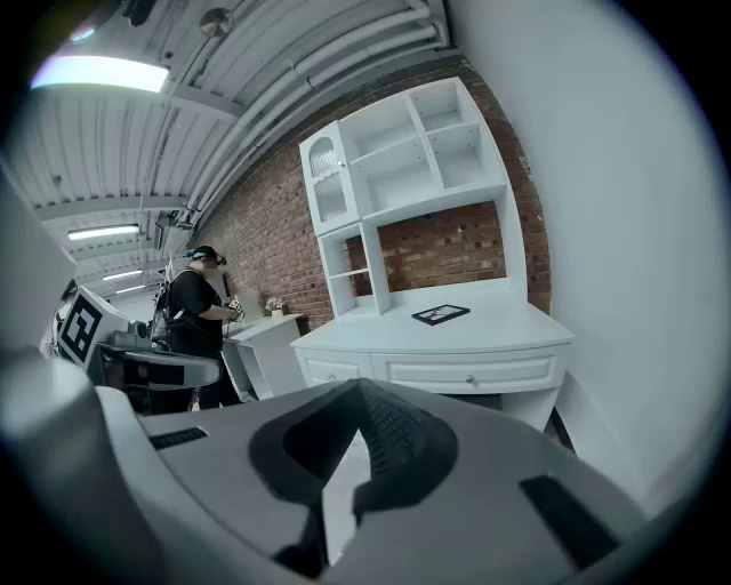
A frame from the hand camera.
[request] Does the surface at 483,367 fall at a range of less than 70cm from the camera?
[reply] yes
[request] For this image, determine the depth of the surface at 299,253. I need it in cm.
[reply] ~146.1cm
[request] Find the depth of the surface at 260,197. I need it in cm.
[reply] ~154.9cm
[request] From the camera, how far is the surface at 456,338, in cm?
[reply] ~48.2cm
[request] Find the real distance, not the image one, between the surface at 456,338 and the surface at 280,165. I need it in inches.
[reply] ~78.4in
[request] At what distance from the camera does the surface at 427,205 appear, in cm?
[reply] ~75.8cm
